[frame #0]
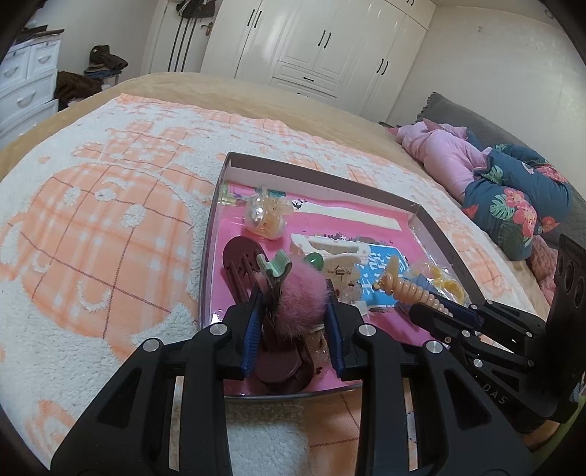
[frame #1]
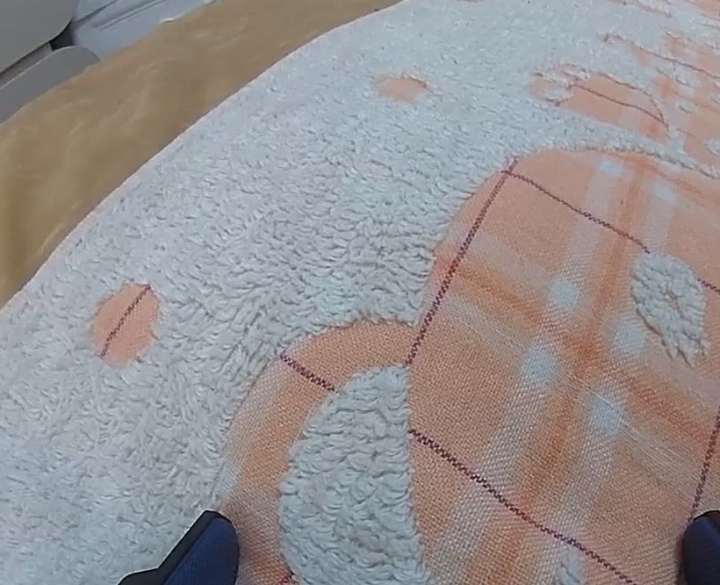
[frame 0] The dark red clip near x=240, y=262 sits 152 mm from the camera.
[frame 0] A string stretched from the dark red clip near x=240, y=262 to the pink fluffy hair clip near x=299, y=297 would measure 70 mm.
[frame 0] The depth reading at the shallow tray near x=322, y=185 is 274 mm.
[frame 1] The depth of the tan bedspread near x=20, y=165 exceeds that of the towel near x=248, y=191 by 49 mm.
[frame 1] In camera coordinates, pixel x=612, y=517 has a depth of 86 mm.
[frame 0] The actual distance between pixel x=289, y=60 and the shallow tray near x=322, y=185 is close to 2429 mm.
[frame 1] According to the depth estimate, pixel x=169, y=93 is 231 mm from the camera.
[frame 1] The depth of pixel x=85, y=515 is 95 mm.
